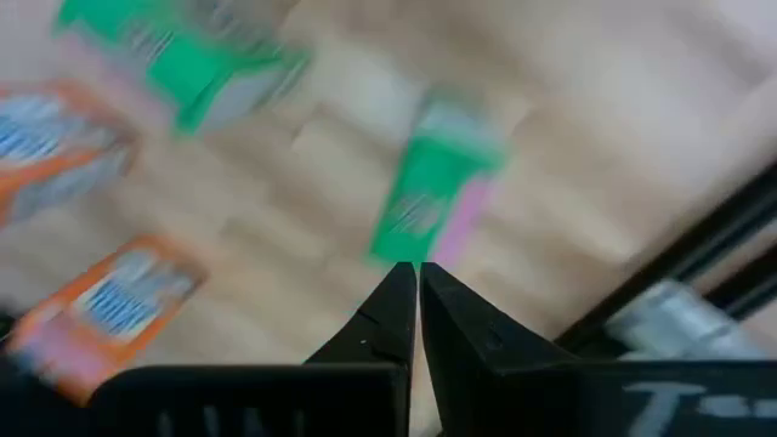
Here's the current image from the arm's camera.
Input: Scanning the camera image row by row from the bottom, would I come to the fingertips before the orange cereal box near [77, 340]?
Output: No
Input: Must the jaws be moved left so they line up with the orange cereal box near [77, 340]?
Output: Yes
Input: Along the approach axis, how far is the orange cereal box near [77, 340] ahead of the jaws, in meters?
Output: Approximately 0.126 m
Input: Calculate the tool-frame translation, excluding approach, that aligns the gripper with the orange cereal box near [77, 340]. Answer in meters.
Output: Left 0.225 m, then down 0.121 m
